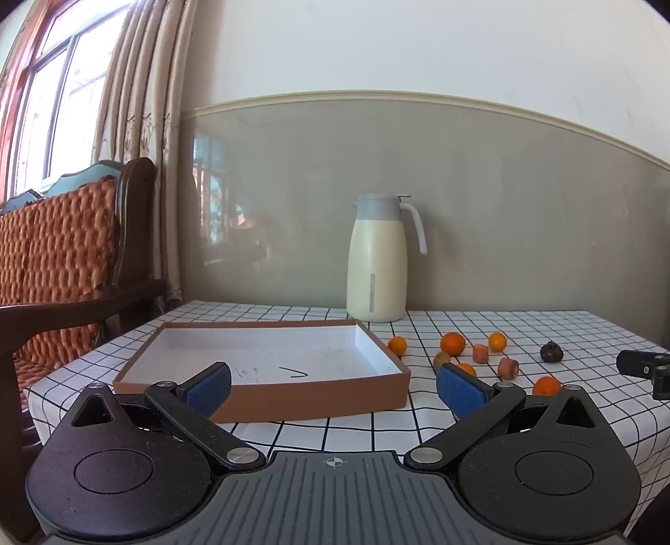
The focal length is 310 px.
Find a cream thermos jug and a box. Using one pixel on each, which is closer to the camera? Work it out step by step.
Cream thermos jug: at (377, 248), depth ≈ 64.2 cm
Box: at (329, 367), depth ≈ 44.9 cm
Compare the depths: 44.9 < 64.2
Closer to the camera: box
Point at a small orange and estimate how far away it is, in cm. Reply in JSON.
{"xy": [452, 343], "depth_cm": 48.0}
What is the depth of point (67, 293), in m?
0.620
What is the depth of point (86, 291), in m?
0.613
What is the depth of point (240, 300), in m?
0.846
